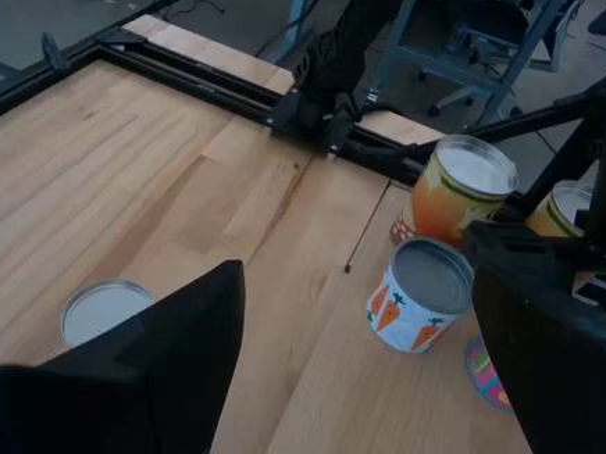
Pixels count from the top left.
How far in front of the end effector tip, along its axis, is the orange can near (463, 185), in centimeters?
22.1
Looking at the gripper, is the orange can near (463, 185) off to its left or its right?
right
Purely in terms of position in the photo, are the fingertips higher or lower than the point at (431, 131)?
lower
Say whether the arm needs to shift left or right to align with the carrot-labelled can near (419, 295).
right
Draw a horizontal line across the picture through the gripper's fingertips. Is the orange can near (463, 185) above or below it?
above
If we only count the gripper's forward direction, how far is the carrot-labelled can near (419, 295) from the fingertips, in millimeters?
168
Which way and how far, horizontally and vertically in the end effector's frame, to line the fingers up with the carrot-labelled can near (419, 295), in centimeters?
5.2 to the right, 10.3 down
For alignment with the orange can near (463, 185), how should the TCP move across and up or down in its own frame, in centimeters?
9.1 to the right, 4.2 down
